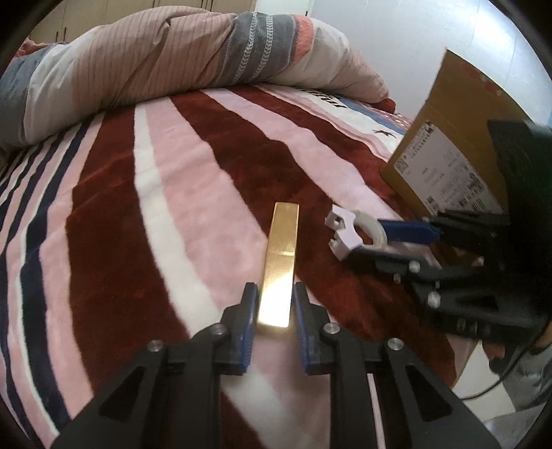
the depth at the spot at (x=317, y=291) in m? 0.129 metres
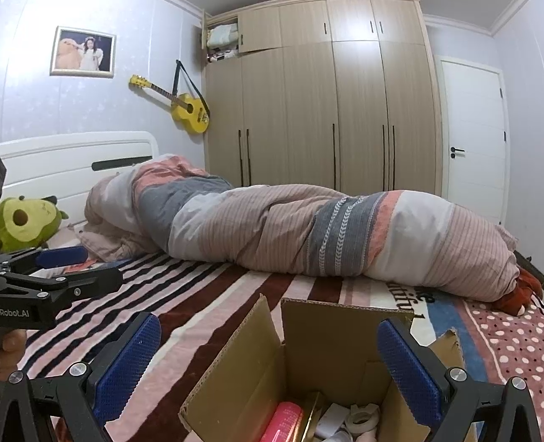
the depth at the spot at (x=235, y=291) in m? 0.639 metres
